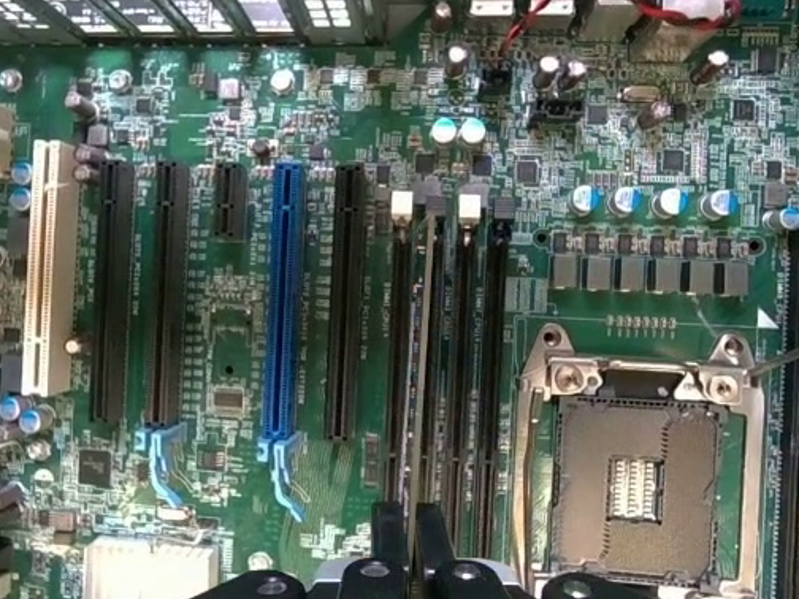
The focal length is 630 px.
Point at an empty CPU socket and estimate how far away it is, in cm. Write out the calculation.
Location: (636, 471)
Opposite edges: (559, 486), (714, 494)
Span in the image = √((714 - 559)² + (494 - 486)²) = 155 px
Real span ≈ 4.8 cm
Depth = focal length × real span / span in the image = 630 × 4.8 / 155 = 19.5 cm
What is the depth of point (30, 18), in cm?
20.4
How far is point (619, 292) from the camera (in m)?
0.202
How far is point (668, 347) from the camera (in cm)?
20.0
